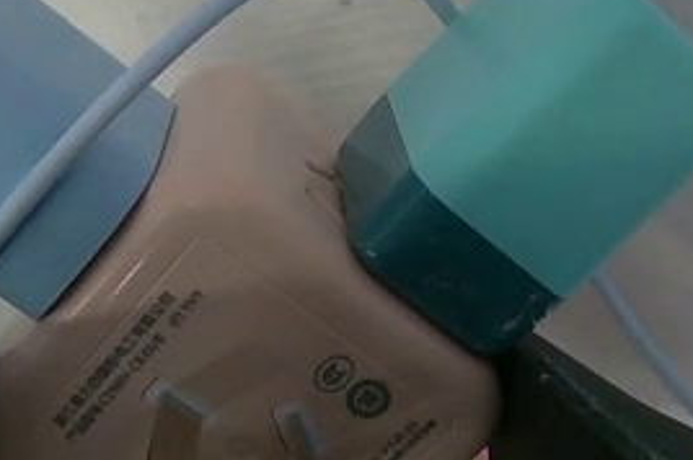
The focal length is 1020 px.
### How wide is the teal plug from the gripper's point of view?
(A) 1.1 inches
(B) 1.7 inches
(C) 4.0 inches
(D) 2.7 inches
B

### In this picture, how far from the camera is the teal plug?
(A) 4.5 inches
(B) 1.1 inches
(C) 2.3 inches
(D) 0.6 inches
A

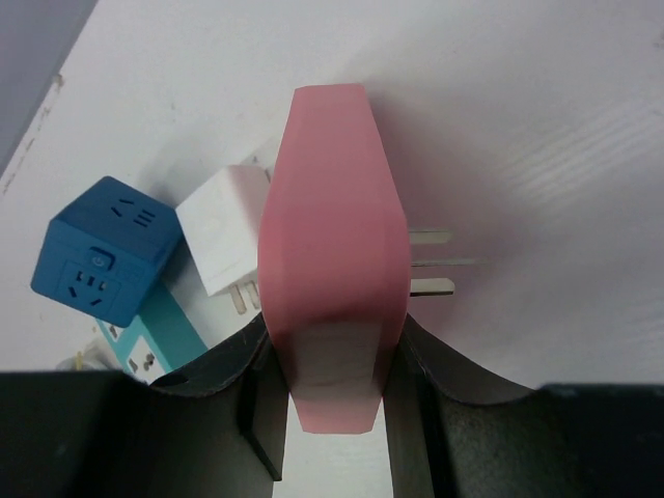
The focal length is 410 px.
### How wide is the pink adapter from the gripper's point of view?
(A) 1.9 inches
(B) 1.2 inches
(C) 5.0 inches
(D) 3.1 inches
B

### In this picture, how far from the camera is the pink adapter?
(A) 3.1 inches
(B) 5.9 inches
A

